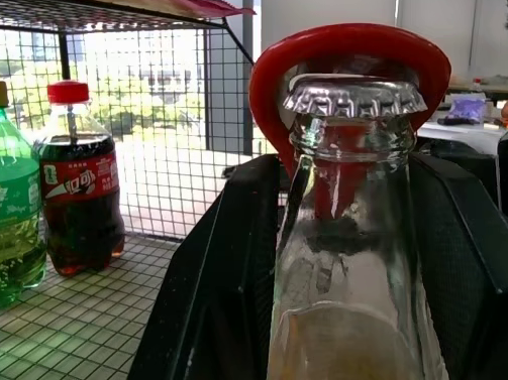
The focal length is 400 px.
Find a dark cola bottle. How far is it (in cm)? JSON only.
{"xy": [80, 183], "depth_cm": 31.1}
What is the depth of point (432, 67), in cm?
8.7
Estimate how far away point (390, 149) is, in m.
0.087
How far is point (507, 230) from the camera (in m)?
0.069
